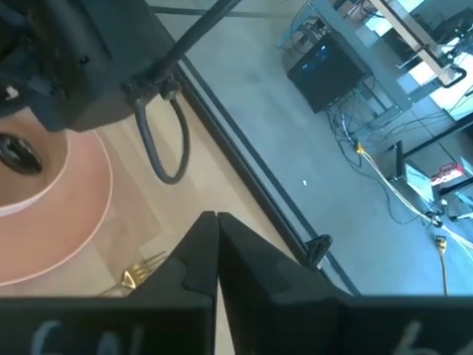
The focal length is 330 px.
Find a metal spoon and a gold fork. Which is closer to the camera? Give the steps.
Metal spoon: at (14, 152), depth ≈ 34.8 cm
Gold fork: at (137, 273), depth ≈ 39.9 cm
Depths: 34.8 < 39.9
Closer: metal spoon
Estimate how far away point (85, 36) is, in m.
0.17
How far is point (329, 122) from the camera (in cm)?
263.8
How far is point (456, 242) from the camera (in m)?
2.65
